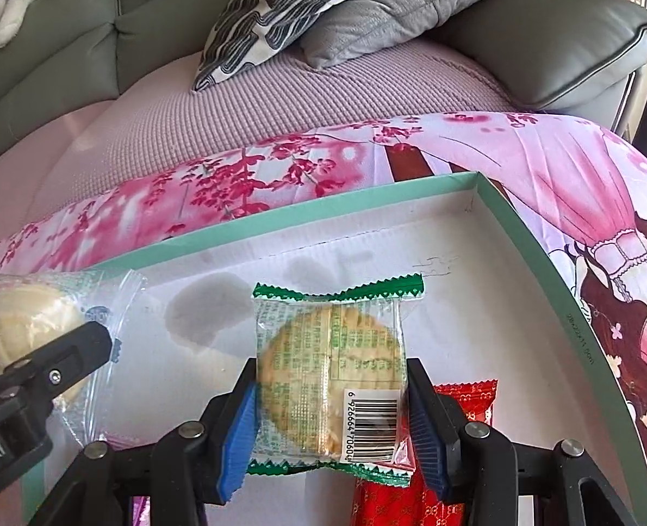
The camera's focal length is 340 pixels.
Input: Give me the range from the camera to point (x=168, y=340). Report lengths in meters. A rough figure will do. Digits only.
Output: 0.17
Input: Give me the range from the camera to point (x=155, y=127). Report lengths in meters. A rough figure will do. Digits only.
Output: 0.37
Input: Give me the range from the camera to point (x=284, y=216). Report lengths in meters. A rough figure will do. Digits only.
Output: 0.19
Input: Give me the range from the camera to point (x=477, y=413). Report lengths in meters. A rough figure will do. Digits only.
Output: 0.12
Input: Give me the range from the camera to point (x=152, y=46). Report lengths in meters. A rough figure will do. Digits only.
Output: 0.65
